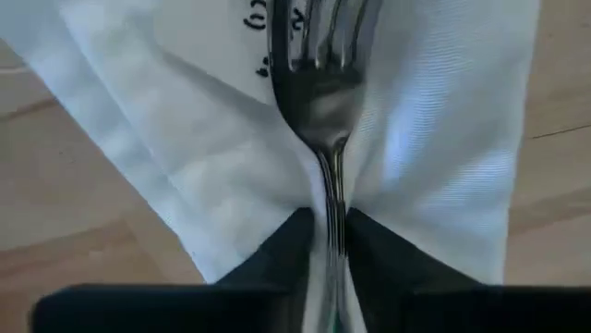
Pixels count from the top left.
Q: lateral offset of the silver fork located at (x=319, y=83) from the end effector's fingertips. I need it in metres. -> 0.004 left
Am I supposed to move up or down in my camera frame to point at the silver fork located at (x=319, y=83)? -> up
